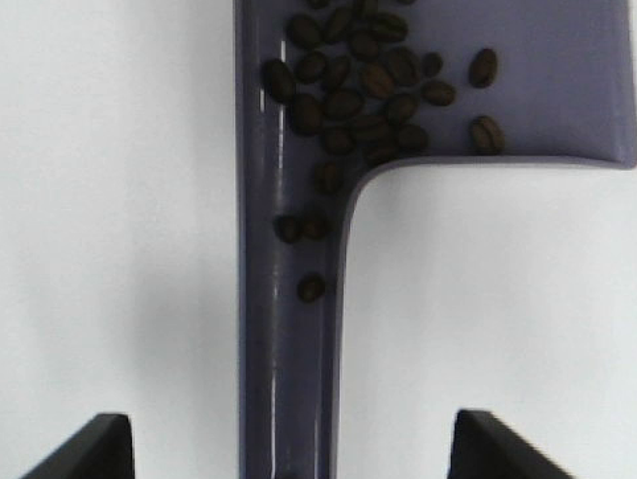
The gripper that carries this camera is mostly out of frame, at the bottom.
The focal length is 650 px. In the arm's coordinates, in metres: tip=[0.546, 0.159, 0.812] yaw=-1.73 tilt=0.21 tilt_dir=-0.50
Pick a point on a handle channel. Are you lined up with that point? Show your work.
Handle channel: at (287, 397)
Going straight down, the gripper lands at: (266, 342)
Gap right in the image ~ 0.007 m
Gap up in the image ~ -0.017 m
Image right, in the arm's axes = (cos(yaw), sin(yaw)) = (cos(-1.73), sin(-1.73)) = (-0.159, -0.987)
Image up, in the arm's axes = (-sin(yaw), cos(yaw)) = (0.987, -0.159)
Move = gap right * image right + gap up * image up = 0.007 * (-0.159, -0.987) + (-0.017) * (0.987, -0.159) = (-0.018, -0.004) m
New position = tip + move = (0.546, 0.159) + (-0.018, -0.004) = (0.528, 0.155) m
Length of the move = sqrt((-0.018)**2 + (-0.004)**2) = 0.018 m
Lined up (within 0.02 m)? 0.018 < 0.02, so yes
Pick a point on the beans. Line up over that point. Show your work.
Beans: at (374, 78)
Going straight down, the gripper lands at: (266, 342)
Gap right in the image ~ 0.030 m
Gap up in the image ~ 0.080 m
Image right, in the arm's axes = (cos(yaw), sin(yaw)) = (cos(-1.73), sin(-1.73)) = (-0.159, -0.987)
Image up, in the arm's axes = (-sin(yaw), cos(yaw)) = (0.987, -0.159)
Move = gap right * image right + gap up * image up = 0.030 * (-0.159, -0.987) + 0.080 * (0.987, -0.159) = (0.074, -0.042) m
New position = tip + move = (0.546, 0.159) + (0.074, -0.042) = (0.620, 0.117) m
Length of the move = sqrt(0.074**2 + (-0.042)**2) = 0.085 m
Already lined up (within 0.02 m)? 0.085 >= 0.02, so no
